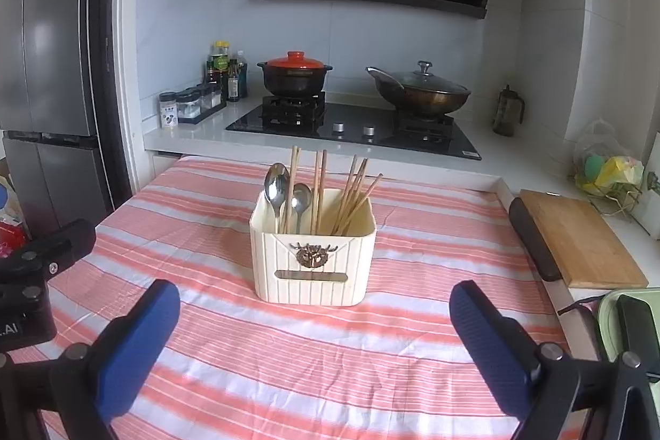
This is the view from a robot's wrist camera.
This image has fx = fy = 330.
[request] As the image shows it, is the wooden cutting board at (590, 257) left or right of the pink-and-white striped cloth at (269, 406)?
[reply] Right.
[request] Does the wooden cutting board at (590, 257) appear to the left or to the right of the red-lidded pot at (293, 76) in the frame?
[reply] Right.
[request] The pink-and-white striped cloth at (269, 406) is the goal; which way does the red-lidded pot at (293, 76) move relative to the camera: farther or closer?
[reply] Closer.
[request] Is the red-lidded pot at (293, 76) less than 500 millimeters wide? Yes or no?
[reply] Yes.
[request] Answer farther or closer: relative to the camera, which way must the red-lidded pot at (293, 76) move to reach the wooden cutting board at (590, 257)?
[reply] Closer.
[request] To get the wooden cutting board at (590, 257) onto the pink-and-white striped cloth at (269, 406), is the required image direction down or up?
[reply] Down.
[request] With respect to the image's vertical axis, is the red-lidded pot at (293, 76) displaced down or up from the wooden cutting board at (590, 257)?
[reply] Up.
